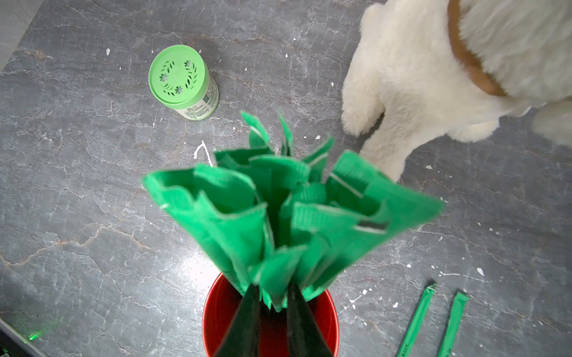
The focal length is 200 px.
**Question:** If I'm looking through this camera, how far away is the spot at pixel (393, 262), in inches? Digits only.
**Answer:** 9.3

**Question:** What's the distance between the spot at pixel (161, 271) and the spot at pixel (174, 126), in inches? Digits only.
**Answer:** 7.1

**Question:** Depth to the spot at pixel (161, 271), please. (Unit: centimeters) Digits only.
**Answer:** 26.0

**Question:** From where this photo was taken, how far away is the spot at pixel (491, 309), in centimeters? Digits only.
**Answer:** 22.3

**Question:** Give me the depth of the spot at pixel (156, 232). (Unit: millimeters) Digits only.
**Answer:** 265

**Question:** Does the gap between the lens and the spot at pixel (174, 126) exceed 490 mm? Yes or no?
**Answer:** No.

